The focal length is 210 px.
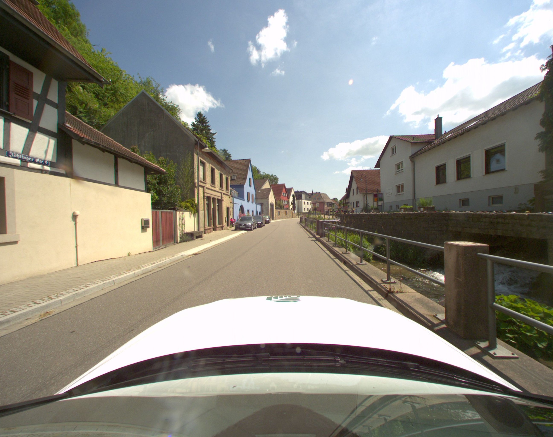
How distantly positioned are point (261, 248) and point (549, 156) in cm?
1559

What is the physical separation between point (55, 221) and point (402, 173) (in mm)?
29197

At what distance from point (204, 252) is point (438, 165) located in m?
21.9

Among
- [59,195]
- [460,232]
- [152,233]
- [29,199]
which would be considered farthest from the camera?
[152,233]

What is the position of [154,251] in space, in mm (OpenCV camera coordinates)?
(-5989, 1589, 9841)

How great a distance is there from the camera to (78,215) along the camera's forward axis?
19.4 feet

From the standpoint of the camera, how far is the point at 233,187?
3413 centimetres

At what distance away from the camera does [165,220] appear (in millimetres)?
11323

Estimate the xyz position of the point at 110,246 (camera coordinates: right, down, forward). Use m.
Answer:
(-5.88, 1.01, 7.16)

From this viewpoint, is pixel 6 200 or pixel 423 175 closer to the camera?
pixel 6 200

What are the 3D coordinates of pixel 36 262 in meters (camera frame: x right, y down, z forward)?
(-5.79, 1.06, 4.91)

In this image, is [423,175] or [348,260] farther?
[423,175]

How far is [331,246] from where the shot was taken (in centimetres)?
962

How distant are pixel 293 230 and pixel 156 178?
12717 millimetres

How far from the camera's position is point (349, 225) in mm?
13090

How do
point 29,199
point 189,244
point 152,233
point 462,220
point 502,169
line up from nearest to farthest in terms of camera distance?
point 29,199 → point 462,220 → point 152,233 → point 189,244 → point 502,169

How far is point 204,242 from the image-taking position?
39.4 ft

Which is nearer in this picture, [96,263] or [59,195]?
[59,195]

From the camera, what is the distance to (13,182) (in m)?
4.52

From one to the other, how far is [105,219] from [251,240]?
7575mm

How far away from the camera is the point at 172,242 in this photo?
11949 millimetres

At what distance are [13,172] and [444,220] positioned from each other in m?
13.0

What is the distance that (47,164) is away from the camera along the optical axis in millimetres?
5379
